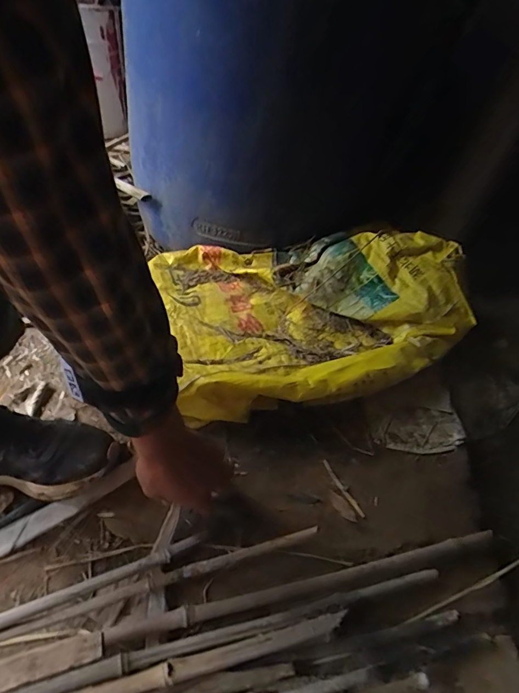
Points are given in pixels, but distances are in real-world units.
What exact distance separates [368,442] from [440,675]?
10.61 inches

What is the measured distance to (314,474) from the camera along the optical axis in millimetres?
573

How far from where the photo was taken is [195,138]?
655mm

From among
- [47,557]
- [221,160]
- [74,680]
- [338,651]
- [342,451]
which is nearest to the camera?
[74,680]

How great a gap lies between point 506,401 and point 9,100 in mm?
821

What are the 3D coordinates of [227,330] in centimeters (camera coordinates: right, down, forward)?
(-5.1, -2.5, 66.6)

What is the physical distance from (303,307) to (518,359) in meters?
0.456

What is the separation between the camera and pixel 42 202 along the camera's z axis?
0.209 metres

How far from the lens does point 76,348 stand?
290 mm

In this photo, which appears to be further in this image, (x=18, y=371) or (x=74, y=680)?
(x=18, y=371)

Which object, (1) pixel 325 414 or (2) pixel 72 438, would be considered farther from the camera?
(1) pixel 325 414

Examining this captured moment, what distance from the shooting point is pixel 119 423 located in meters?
0.365

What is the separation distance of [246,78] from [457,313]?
50.1cm

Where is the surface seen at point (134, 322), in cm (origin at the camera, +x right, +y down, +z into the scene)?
(-8.8, -1.7, 29.1)

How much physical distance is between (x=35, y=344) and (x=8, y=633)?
1.408ft

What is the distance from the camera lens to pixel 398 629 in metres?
0.460

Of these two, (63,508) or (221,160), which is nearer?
(63,508)

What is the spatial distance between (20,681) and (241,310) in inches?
20.30

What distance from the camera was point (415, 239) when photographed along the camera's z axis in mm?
727

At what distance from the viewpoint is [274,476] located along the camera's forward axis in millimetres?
570

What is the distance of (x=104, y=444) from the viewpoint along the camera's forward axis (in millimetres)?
518

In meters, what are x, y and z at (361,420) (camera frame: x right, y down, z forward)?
(0.154, 0.112, 0.629)

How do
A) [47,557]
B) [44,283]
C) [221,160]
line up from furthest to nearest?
[221,160] > [47,557] > [44,283]
